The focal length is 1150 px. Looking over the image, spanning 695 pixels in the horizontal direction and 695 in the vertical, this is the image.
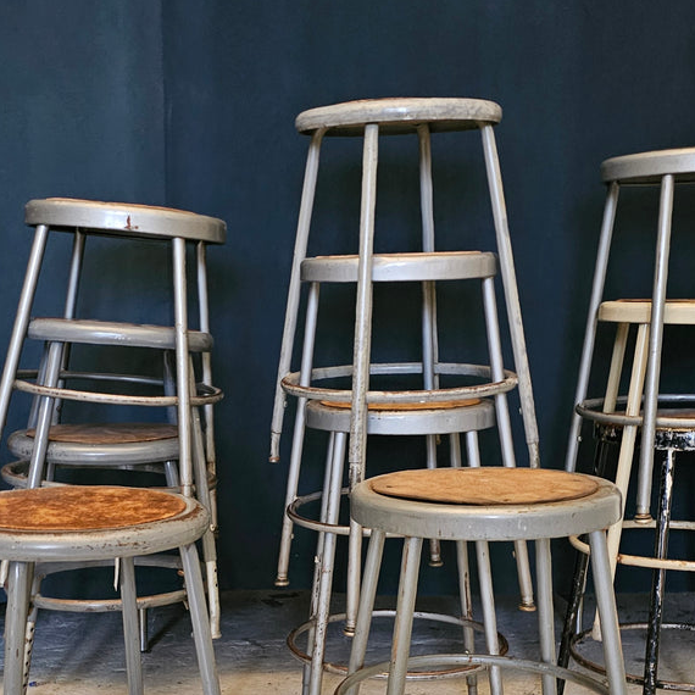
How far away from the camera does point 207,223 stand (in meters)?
2.27

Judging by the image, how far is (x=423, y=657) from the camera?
181 cm

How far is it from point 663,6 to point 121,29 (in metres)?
1.33

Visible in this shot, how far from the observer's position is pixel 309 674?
2348 mm

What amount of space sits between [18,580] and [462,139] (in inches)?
74.9

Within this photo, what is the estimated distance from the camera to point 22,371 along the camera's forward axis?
2530 mm

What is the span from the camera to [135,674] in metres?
1.71

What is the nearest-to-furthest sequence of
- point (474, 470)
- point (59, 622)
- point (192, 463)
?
point (474, 470) < point (192, 463) < point (59, 622)

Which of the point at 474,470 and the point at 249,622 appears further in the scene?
the point at 249,622

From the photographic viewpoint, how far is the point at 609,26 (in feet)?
9.73

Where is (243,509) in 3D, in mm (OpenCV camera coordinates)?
(-271, 419, 2956)

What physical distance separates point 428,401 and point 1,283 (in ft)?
4.15

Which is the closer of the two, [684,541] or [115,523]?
[115,523]

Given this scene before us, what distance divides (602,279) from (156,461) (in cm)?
104

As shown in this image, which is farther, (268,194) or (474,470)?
(268,194)

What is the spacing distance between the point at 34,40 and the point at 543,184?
4.26 ft

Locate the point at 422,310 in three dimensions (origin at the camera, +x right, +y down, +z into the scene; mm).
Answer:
(179, -86, 2806)

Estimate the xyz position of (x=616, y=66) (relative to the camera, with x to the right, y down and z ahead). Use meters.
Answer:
(0.66, -0.69, 2.97)

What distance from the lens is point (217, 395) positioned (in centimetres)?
238

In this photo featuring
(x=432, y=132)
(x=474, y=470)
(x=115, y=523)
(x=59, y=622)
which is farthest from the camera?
(x=59, y=622)

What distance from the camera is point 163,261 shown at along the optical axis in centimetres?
295

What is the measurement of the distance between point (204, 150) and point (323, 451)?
2.70 ft

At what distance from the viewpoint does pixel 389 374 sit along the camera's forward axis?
115 inches
